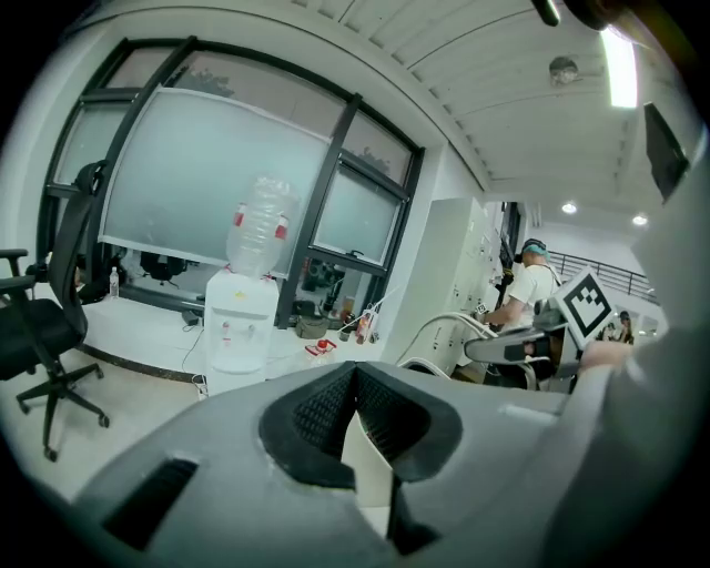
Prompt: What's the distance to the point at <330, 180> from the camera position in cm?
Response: roughly 124 cm

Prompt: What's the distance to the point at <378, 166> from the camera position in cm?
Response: roughly 153 cm

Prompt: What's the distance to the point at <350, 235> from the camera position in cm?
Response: roughly 151 cm

